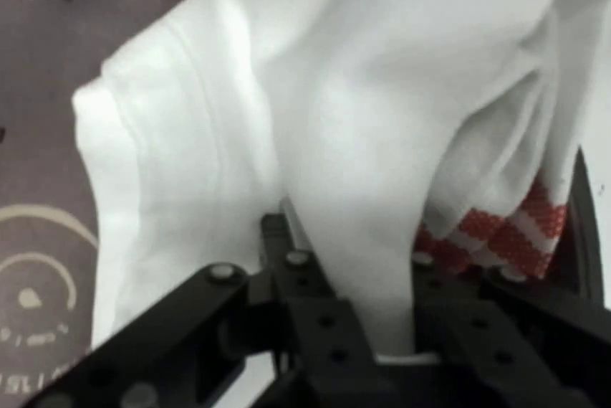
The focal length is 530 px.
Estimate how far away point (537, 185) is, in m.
0.140
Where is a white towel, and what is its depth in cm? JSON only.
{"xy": [357, 82], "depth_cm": 13.2}
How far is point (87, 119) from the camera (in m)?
0.162
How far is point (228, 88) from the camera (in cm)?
15.6
